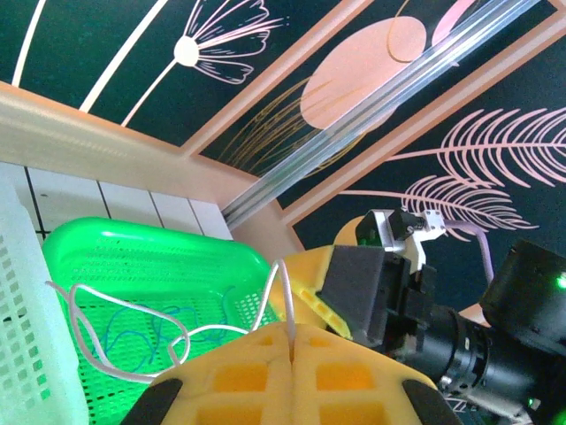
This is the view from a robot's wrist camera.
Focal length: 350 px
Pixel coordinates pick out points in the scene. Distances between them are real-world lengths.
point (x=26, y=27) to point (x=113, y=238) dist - 20.8 centimetres.
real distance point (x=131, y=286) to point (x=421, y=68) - 62.0 centimetres.
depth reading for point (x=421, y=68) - 65.2 centimetres.
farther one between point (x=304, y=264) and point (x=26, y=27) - Point (x=26, y=27).
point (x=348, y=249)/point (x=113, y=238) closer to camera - Point (x=348, y=249).
